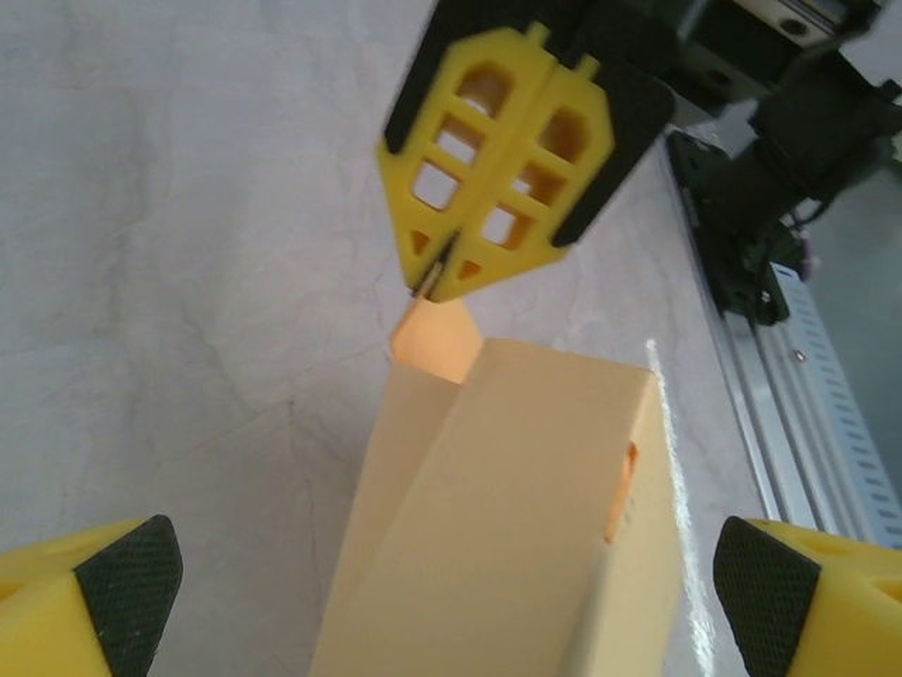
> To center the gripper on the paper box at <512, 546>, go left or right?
right
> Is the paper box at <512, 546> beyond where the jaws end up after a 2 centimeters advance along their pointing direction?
No.
